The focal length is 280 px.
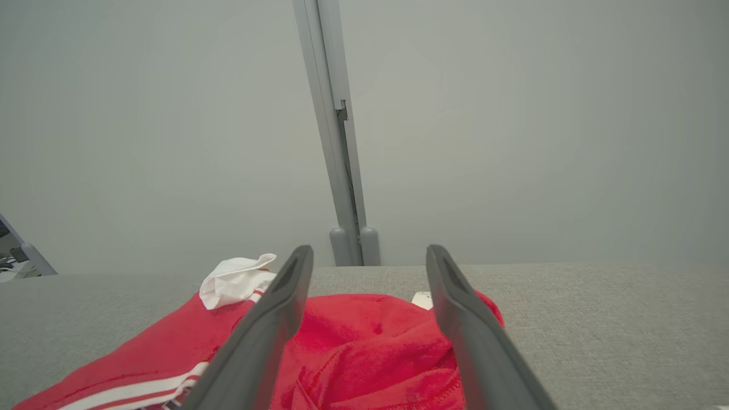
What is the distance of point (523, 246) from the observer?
577 mm

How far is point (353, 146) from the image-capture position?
0.534m

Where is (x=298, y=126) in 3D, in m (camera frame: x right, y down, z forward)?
(-0.124, -0.191, 0.530)

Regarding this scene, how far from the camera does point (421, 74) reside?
17.85 inches

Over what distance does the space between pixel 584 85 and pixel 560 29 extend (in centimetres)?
9.2

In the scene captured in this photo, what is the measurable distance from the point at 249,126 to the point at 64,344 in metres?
0.426

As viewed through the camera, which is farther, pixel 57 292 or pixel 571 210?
pixel 571 210

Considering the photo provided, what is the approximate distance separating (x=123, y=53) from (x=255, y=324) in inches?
27.67

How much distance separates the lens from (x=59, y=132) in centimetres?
61.2

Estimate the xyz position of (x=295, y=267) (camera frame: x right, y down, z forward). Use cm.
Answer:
(-2.2, 1.3, 8.9)

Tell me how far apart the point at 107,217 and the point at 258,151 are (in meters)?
0.511

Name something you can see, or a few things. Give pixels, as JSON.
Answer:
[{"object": "jersey", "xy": [365, 341]}]

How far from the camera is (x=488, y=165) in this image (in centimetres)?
50.7

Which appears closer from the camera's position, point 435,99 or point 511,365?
point 511,365

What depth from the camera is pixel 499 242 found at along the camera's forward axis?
1.907 ft

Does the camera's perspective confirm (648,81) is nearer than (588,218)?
Yes

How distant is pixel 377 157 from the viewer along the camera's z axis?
53.7 centimetres

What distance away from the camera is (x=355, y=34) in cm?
44.0
